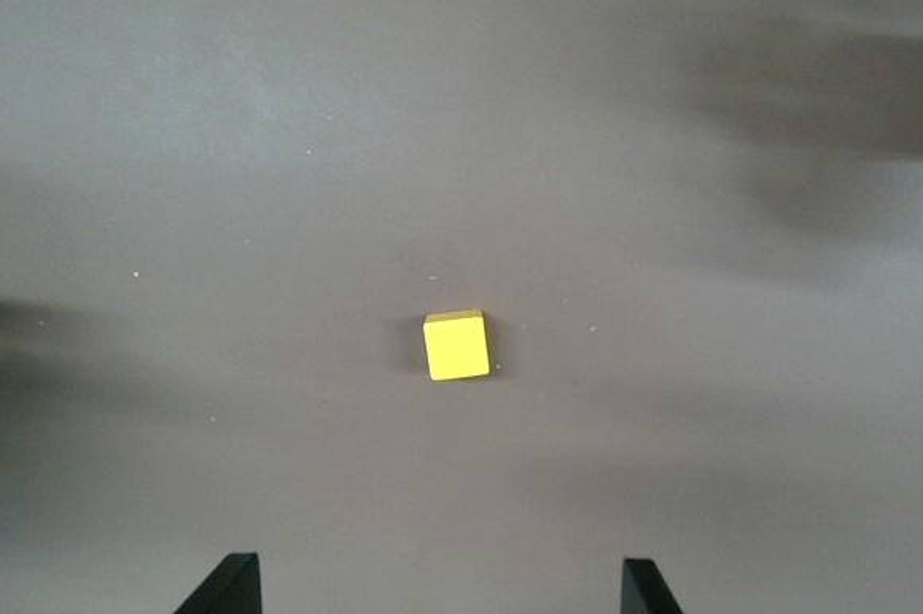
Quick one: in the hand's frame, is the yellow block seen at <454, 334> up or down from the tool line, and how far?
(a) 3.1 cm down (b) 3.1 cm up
(b)
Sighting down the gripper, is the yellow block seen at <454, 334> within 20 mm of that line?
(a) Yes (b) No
(b)
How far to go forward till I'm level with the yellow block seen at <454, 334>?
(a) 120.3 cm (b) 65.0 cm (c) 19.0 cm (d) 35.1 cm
(d)
